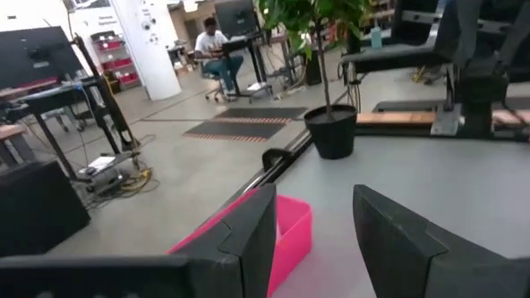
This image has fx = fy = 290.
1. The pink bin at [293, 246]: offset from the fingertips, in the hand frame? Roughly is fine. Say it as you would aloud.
left by zero inches; down by eight inches; forward by eight inches
